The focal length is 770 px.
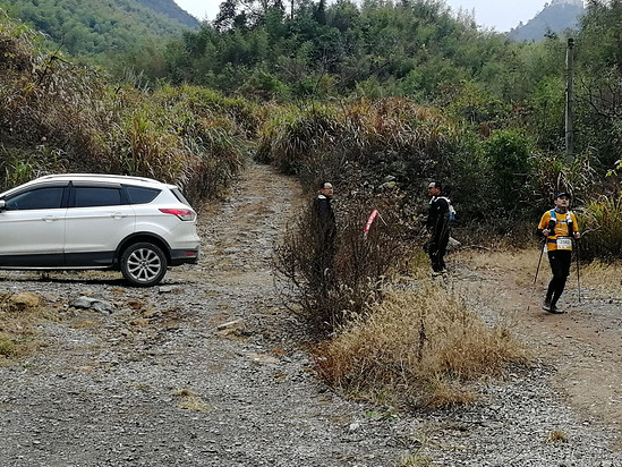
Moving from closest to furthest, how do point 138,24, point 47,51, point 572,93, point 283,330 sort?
point 283,330
point 572,93
point 47,51
point 138,24

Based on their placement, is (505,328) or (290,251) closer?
(505,328)

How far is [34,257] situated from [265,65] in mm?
28192

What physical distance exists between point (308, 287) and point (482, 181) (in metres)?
10.6

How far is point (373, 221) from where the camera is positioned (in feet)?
35.7

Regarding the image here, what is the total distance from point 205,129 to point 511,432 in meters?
19.9

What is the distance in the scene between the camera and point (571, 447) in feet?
18.5

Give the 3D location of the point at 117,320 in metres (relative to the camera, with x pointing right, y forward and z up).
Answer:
(-2.50, 10.36, -1.15)

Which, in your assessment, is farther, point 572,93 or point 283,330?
point 572,93

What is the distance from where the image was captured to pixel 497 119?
25.1 metres

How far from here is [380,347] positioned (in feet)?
24.8

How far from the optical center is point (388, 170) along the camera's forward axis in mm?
20797

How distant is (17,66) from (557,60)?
703 inches

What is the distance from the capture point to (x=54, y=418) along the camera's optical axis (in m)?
6.79

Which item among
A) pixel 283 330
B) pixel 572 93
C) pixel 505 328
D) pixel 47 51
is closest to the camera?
pixel 505 328

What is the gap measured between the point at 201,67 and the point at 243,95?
23.3 feet

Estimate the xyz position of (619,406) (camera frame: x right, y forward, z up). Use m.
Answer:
(2.72, 6.46, -1.52)

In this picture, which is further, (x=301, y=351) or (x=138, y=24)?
(x=138, y=24)

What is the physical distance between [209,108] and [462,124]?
10.5m

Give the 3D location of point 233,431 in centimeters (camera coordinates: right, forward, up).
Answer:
(-65, 652, -168)

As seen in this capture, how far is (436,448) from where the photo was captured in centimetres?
582

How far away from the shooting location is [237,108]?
30.3 meters

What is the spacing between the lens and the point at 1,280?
12502 mm
